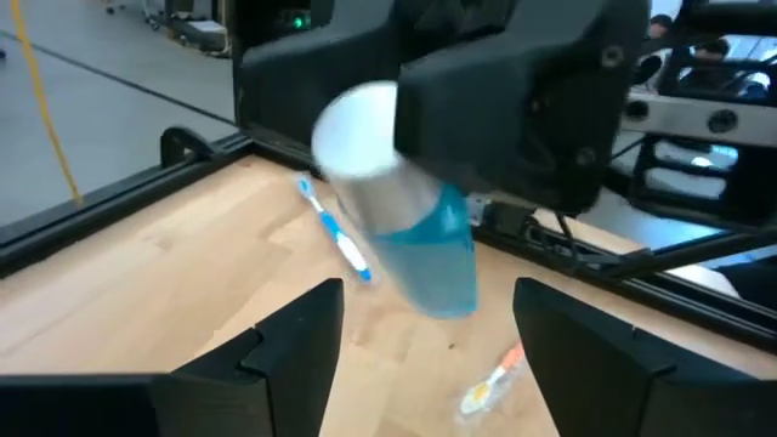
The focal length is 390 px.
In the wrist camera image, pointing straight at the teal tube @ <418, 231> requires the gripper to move up.
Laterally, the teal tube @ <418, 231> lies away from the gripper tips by 4 millimeters to the left.
